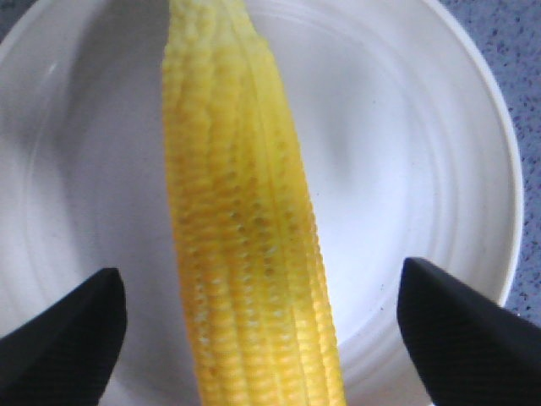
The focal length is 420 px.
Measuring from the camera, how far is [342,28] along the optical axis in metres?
0.161

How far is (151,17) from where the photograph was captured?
154 millimetres

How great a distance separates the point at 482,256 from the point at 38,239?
17.1 cm

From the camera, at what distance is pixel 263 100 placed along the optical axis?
0.112 m

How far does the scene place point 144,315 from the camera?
16.8 centimetres

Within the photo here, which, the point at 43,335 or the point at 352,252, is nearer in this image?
the point at 43,335

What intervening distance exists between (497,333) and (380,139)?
0.101 m

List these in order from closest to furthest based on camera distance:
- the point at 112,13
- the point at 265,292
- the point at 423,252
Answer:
the point at 265,292, the point at 112,13, the point at 423,252

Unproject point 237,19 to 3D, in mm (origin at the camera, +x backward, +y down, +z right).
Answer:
(-118, -47, -6)

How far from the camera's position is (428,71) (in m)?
0.160

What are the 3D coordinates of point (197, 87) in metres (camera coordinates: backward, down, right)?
(-0.109, -0.025, -0.016)

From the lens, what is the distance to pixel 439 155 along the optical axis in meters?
0.166

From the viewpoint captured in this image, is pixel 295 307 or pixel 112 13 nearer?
pixel 295 307

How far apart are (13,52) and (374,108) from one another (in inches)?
5.22

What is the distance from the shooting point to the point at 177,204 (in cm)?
11.6

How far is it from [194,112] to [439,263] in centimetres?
11.9

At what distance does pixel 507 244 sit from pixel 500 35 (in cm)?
8.5

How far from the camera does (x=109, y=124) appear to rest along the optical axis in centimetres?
16.1

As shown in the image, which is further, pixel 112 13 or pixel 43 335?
pixel 112 13

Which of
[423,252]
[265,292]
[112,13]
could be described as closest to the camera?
[265,292]

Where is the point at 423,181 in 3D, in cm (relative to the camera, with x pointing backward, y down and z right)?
(-16.8, -0.1, 6.6)

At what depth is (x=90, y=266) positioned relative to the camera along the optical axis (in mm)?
165
